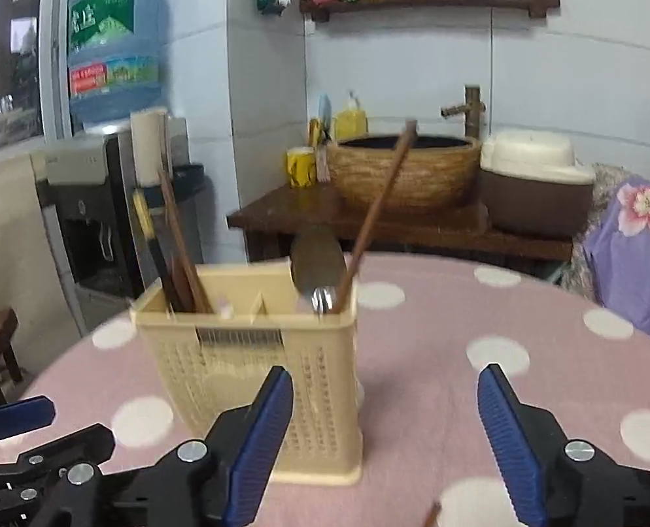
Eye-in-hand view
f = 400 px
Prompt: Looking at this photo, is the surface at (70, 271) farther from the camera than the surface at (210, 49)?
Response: yes

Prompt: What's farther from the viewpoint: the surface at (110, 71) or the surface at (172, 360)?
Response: Measured from the camera, the farther of the surface at (110, 71) and the surface at (172, 360) is the surface at (110, 71).

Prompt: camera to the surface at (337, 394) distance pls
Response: From the lens, the surface at (337, 394) is about 0.237 metres away.

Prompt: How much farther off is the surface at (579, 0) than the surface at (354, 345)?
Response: Relative to the surface at (354, 345), the surface at (579, 0) is further back by 0.557 metres.

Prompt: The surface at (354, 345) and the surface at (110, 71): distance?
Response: A straight line from the surface at (354, 345) to the surface at (110, 71) would be 0.933 metres long.

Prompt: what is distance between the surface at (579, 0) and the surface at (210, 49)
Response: The distance from the surface at (579, 0) to the surface at (210, 49) is 1.023 metres.

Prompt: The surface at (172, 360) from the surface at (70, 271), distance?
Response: The surface at (70, 271) lies at a distance from the surface at (172, 360) of about 1.045 metres.

